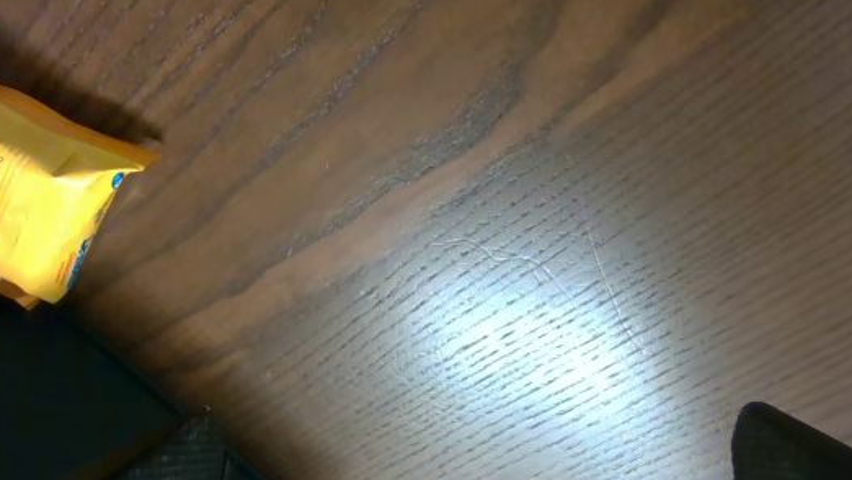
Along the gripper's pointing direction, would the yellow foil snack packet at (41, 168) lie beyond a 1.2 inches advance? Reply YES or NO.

YES

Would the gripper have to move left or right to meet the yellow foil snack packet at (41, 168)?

left

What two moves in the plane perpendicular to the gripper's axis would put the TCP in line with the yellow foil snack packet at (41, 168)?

4.7 inches to the left, 1.2 inches up

